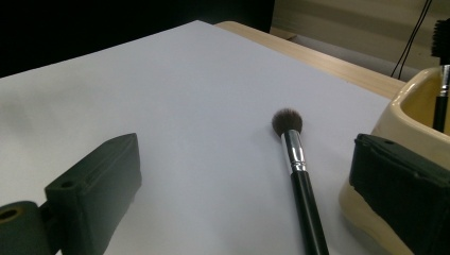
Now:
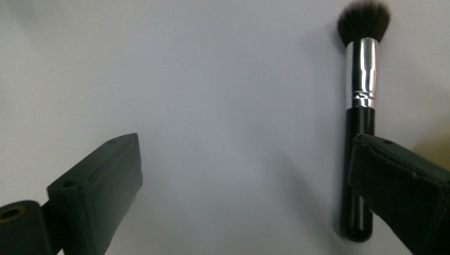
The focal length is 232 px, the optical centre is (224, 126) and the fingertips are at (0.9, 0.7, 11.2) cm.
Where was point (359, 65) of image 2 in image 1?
[291, 146]
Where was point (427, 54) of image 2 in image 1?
[330, 139]
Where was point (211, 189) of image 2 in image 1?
out of view
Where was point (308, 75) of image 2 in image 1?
[259, 157]
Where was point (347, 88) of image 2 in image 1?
[287, 161]
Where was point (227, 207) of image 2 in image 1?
out of view
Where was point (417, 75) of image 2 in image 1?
[329, 152]
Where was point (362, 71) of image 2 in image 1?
[294, 149]
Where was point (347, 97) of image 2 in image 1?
[288, 166]
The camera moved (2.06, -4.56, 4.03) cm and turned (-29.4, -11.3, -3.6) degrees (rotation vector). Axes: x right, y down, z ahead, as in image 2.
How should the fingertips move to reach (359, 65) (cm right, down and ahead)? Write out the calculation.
Match in image 1: (291, 146)
Lens distortion: small
With the camera's turn undone = (291, 146) rotated by (29.4, 11.3, 3.6) degrees = (357, 23)
Disparity in y = 23 - 65 = -42 px
Pixels from centre = 23 - 126 = -103 px
Depth = (focal length * move down - pixels from centre * move ahead) / disparity = (232 * (-4.56) - (-103) * 4.03) / (-42) = (-1057.92 - (-415.09)) / (-42) = -642.83 / (-42) = 15.3 cm
Right of the camera = (x - centre x) * depth / focal length = (359 - 224) * 15.3 / 232 = 8.9 cm
Down from the camera = (y - centre y) * depth / focal length = (65 - 126) * 15.3 / 232 = -4.0 cm
Offset = (right, down, depth) - fingertips = (8.9, -4.0, 15.3) - (0.9, 0.7, 11.2) = (8.0, -4.7, 4.1) cm
Would the fingertips close on that exact spot? no
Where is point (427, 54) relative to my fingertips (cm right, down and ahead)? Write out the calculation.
Match in image 1: (330, 139)
Lens distortion: small
With the camera's turn undone = (330, 139) rotated by (29.4, 11.3, 3.6) degrees = (412, 15)
Disparity in y = 15 - 54 = -39 px
Pixels from centre = 15 - 126 = -111 px
Depth = (focal length * move down - pixels from centre * move ahead) / disparity = (232 * (-4.56) - (-111) * 4.03) / (-39) = (-1057.92 - (-447.33)) / (-39) = -610.59 / (-39) = 15.7 cm
Right of the camera ~ 13.9 cm
Down from the camera ~ -4.9 cm
Offset = (right, down, depth) - fingertips = (13.9, -4.9, 15.7) - (0.9, 0.7, 11.2) = (13.0, -5.6, 4.5) cm
Would the fingertips close on that exact spot? no
